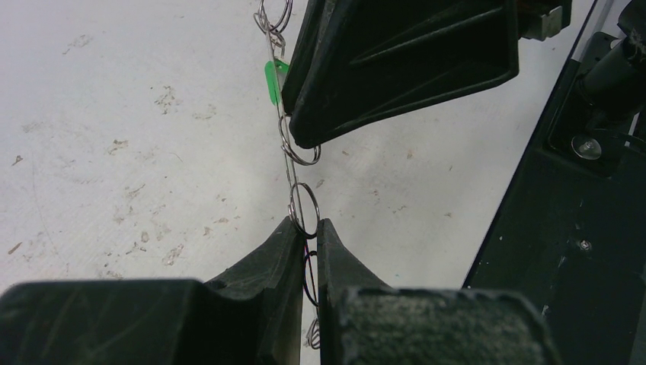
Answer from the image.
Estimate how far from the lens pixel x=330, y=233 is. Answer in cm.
11.8 cm

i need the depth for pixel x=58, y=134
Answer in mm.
334 mm

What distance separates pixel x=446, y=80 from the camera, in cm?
11.9 cm

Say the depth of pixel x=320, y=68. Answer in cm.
11.1 cm

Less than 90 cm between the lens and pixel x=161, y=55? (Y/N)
Y

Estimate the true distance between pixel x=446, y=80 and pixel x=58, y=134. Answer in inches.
15.0 in

